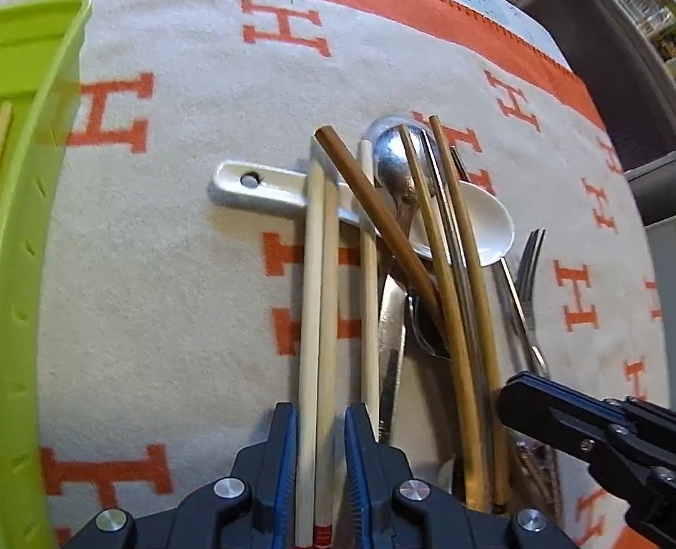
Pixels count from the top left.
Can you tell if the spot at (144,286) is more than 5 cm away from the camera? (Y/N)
Y.
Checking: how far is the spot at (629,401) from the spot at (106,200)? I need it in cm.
24
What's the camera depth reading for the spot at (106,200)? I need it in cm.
12
